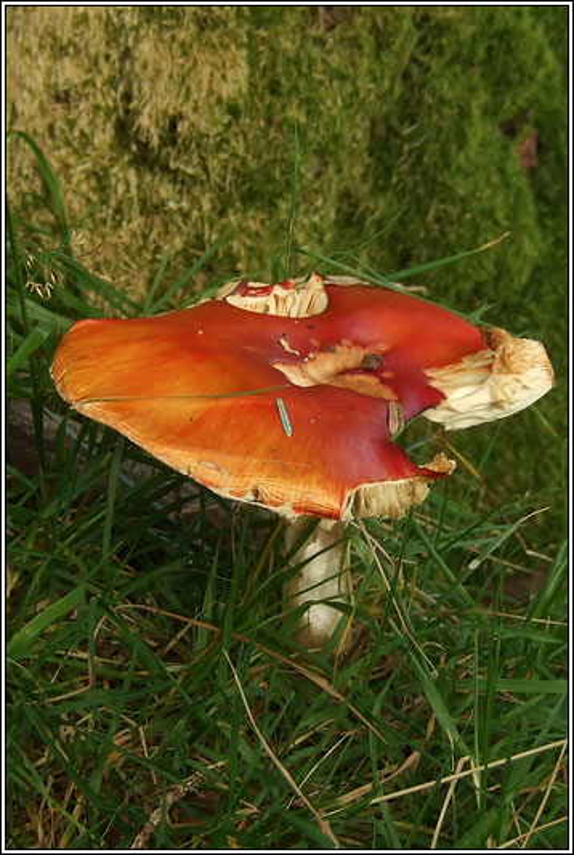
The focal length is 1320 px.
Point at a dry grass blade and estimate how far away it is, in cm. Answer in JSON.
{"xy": [268, 652], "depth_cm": 40.0}
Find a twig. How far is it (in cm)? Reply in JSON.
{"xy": [165, 807], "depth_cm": 36.1}
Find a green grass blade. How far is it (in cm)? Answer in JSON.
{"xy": [42, 624], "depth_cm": 39.3}
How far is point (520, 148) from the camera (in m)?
0.56
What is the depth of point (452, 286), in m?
0.57
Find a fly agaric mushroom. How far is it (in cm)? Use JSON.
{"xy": [302, 403], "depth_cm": 35.5}
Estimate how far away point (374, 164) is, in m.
0.55
